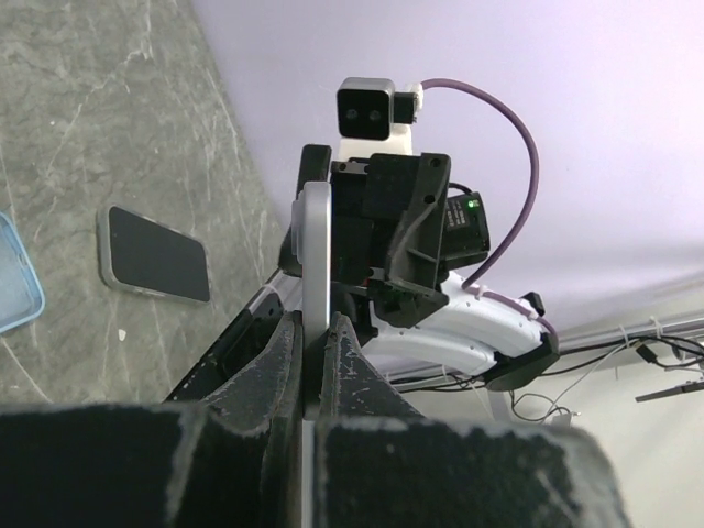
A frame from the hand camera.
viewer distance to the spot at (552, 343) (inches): 23.2
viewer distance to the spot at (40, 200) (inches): 13.7
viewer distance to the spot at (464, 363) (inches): 24.0
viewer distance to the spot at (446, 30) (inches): 27.7
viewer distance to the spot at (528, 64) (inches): 27.8
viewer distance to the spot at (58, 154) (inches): 14.9
